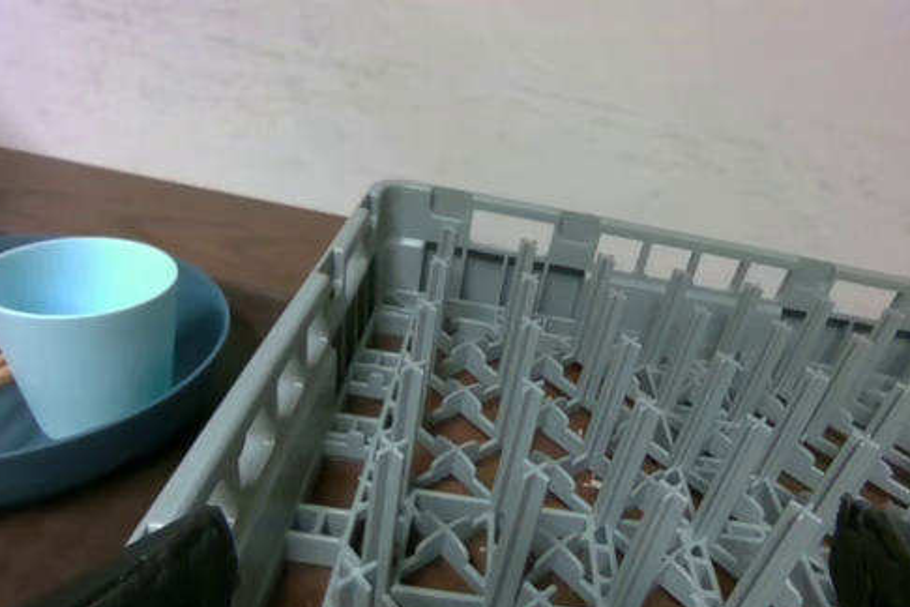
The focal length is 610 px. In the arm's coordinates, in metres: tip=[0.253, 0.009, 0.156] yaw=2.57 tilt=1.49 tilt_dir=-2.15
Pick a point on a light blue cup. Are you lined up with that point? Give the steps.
Light blue cup: pixel (85, 328)
Where the gripper would land if lowered straight down: below the image
Error right in the image ≈ -0.170 m
Error up in the image ≈ 0.149 m
Image right, in the arm's axes = (cos(yaw), sin(yaw)) = (cos(2.57), sin(2.57)) = (-0.841, 0.541)
Image up, in the arm's axes = (-sin(yaw), cos(yaw)) = (-0.541, -0.841)
Move = error right × image right + error up × image up = -0.170 × (-0.841, 0.541) + 0.149 × (-0.541, -0.841) = (0.062, -0.217) m
New position = tip + move = (0.253, 0.009) + (0.062, -0.217) = (0.315, -0.208) m
Distance to move = √(0.062² + (-0.217)²) = 0.226 m
Lined up (within 0.02 m)? 0.226 ≥ 0.02, so no
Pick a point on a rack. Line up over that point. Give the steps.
Rack: pixel (673, 489)
Where the gripper would land if lowered straight down: below the image
Error right in the image ≈ 0.073 m
Error up in the image ≈ 0.110 m
Image right, in the arm's axes = (cos(yaw), sin(yaw)) = (cos(2.57), sin(2.57)) = (-0.841, 0.541)
Image up, in the arm's axes = (-sin(yaw), cos(yaw)) = (-0.541, -0.841)
Move = error right × image right + error up × image up = 0.073 × (-0.841, 0.541) + 0.110 × (-0.541, -0.841) = (-0.121, -0.053) m
New position = tip + move = (0.253, 0.009) + (-0.121, -0.053) = (0.132, -0.044) m
Distance to move = √((-0.121)² + (-0.053)²) = 0.132 m
Lined up before the move (within 0.02 m)? 0.132 ≥ 0.02, so no
